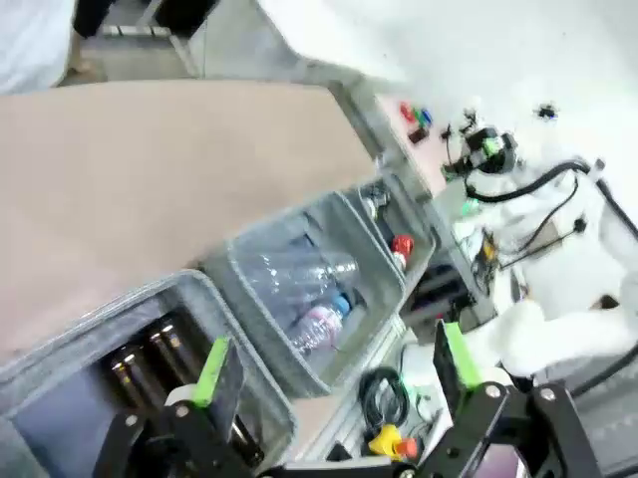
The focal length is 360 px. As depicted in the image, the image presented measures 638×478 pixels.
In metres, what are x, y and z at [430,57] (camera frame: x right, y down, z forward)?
(1.060, -1.786, 3.026)

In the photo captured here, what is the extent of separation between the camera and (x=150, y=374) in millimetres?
310

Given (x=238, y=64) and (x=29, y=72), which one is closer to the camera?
(x=29, y=72)

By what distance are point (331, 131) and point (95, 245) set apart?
0.69m

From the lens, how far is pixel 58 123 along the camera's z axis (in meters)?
0.36

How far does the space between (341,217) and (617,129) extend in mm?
3503

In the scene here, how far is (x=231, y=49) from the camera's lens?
1.62 metres

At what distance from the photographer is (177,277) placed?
0.34 meters

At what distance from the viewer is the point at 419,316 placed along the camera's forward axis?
230.3cm

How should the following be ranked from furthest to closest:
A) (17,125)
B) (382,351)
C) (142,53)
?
(142,53) → (382,351) → (17,125)

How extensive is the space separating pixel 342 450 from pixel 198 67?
1980 millimetres

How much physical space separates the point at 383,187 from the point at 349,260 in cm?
33.0

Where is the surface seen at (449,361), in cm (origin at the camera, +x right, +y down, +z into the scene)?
(4.6, 4.1, 11.7)

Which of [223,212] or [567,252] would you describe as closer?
[223,212]

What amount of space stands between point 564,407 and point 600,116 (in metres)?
3.75

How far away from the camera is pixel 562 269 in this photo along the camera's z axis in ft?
9.04

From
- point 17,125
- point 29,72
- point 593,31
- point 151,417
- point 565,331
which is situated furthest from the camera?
point 593,31

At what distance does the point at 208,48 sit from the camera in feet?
5.63

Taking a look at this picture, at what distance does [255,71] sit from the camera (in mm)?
1582

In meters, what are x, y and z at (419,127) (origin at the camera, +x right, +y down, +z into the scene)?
(0.623, -0.724, 2.115)

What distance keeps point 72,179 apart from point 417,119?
2375 mm

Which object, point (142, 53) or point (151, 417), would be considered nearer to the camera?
point (151, 417)

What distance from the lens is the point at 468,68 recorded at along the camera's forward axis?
2926 millimetres
